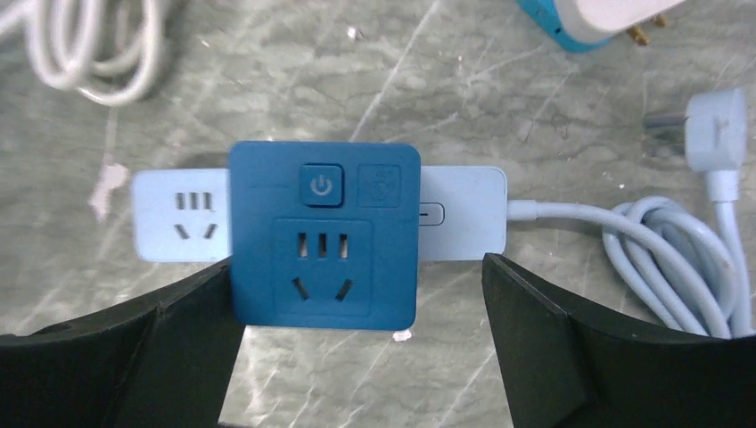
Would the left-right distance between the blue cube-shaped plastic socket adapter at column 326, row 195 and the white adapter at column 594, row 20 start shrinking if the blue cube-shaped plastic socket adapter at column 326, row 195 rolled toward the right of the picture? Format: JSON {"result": "yes"}
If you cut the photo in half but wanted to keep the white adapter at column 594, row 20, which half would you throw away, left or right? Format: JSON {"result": "left"}
